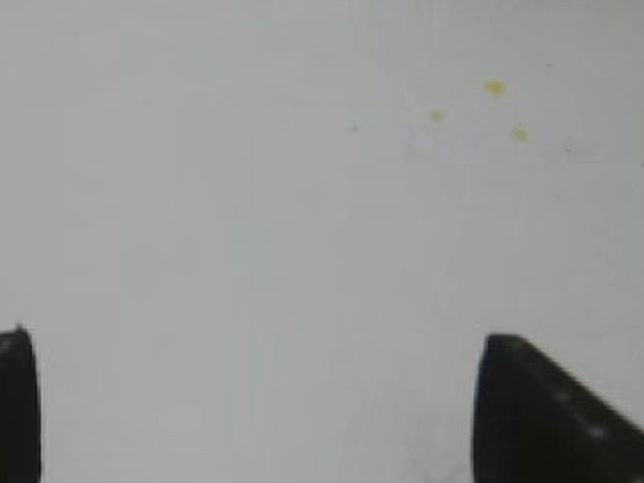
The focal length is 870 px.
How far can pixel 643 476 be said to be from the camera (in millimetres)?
87

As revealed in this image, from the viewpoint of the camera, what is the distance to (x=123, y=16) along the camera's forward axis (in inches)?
16.69

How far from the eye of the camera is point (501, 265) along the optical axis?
35.7 cm

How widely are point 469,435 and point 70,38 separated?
0.259m

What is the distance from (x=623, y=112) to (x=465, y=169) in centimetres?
8.4

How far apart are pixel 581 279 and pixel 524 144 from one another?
7.0cm

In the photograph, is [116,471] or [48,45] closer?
[116,471]

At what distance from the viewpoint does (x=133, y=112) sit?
38.9 centimetres

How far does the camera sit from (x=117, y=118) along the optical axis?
0.386 metres

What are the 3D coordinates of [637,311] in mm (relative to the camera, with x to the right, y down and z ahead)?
(119, 26, 351)

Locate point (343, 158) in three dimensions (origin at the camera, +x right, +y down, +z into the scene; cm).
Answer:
(0.9, -3.6, 38.3)

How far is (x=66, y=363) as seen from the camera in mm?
318

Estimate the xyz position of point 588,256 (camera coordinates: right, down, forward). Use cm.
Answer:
(10.6, 0.5, 36.3)

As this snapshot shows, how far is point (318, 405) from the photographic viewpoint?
0.317 metres

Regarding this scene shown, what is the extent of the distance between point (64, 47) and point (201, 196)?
115 mm

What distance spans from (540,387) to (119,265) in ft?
0.854

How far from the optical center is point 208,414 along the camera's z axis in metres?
0.312

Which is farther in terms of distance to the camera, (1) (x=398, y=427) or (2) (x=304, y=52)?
(2) (x=304, y=52)

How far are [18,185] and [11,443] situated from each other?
27.3 centimetres

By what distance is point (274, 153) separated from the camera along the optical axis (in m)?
0.381
